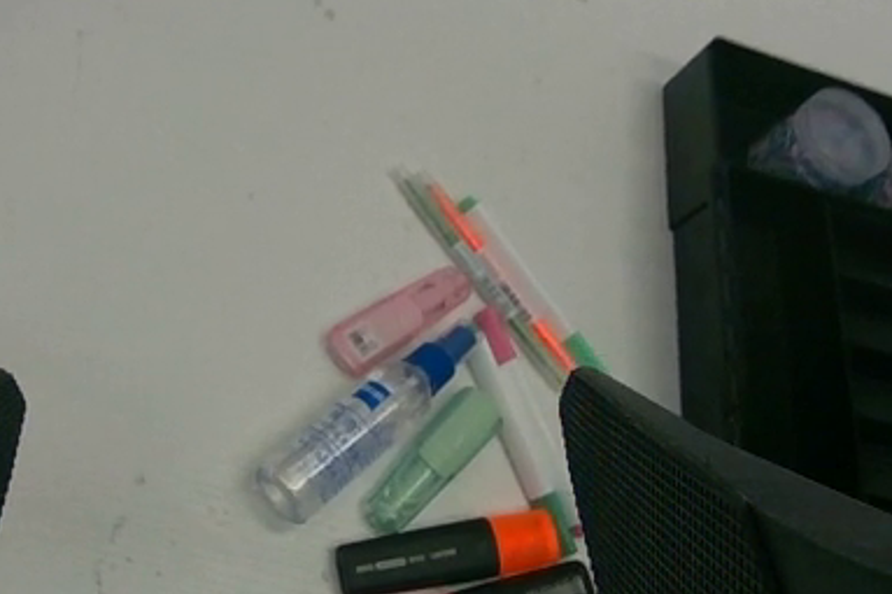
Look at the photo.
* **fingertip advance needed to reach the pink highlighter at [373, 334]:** 19.7 centimeters
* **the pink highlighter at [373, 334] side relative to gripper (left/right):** Right
